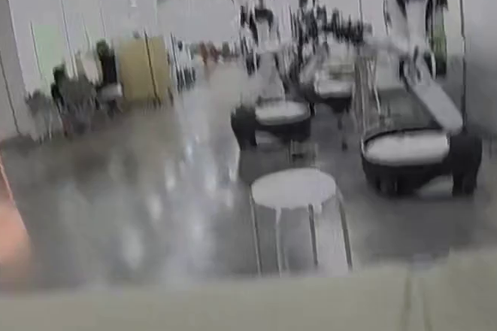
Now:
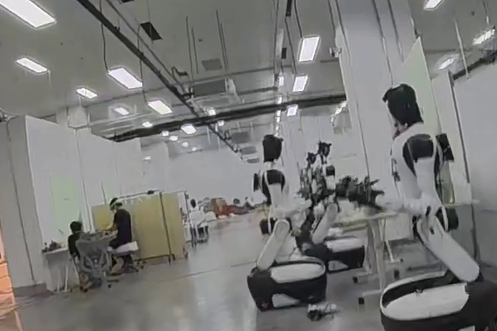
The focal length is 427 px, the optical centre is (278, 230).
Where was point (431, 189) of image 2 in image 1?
[420, 31]
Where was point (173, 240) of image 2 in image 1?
[159, 83]
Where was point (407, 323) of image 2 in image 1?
[387, 167]
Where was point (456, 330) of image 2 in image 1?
[434, 176]
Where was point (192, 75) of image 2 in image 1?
out of view
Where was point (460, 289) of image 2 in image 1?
[442, 138]
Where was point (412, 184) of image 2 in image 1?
[402, 26]
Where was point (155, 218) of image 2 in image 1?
[140, 61]
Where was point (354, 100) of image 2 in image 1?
out of view
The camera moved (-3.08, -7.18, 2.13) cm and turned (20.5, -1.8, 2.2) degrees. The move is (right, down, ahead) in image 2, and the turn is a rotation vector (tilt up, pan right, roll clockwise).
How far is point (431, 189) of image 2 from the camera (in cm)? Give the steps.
Same point in image 1: (420, 31)
Lens distortion: too large to triangulate
Depth by eye ≈ 221.8 cm
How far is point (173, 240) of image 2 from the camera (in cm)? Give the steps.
Same point in image 1: (159, 83)
Lens distortion: too large to triangulate
Depth by eye ≈ 779.7 cm
